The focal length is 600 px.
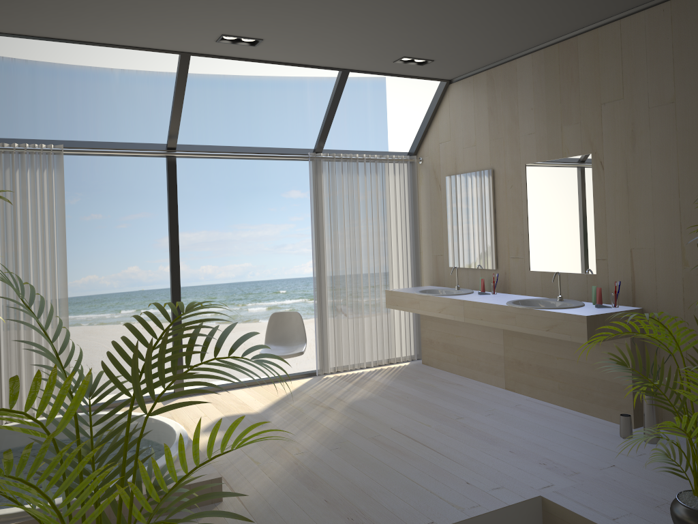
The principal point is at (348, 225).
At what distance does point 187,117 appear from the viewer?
15287 millimetres

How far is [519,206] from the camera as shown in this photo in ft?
16.3

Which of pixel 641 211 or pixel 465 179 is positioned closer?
pixel 641 211

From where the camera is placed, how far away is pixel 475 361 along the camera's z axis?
5321 millimetres

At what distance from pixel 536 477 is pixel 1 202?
4094 mm

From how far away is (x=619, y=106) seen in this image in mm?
4107

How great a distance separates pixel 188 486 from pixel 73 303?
12455 millimetres

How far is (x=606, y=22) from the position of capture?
13.7 ft

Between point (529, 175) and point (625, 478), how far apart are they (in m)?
2.43

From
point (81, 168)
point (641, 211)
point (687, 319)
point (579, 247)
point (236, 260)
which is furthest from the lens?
point (236, 260)

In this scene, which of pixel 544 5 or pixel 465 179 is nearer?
pixel 544 5

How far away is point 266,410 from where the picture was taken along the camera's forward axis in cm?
465

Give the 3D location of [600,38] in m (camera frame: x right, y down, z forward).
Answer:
(1.76, -1.31, 4.23)

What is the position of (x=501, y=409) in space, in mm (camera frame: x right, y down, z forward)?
(1123, 1355, 4449)

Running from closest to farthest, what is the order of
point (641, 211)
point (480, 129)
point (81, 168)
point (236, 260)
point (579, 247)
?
point (641, 211)
point (579, 247)
point (480, 129)
point (81, 168)
point (236, 260)

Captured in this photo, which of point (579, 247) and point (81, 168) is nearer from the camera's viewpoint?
point (579, 247)

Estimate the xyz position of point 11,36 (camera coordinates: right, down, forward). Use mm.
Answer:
(-2258, -1264, 4034)

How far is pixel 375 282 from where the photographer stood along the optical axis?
19.4 feet

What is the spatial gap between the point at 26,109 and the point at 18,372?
11018 mm

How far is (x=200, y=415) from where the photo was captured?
181 inches

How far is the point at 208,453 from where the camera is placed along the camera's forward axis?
58.1 inches

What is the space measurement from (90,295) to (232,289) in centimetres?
338

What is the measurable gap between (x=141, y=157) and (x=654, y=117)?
13.1 metres
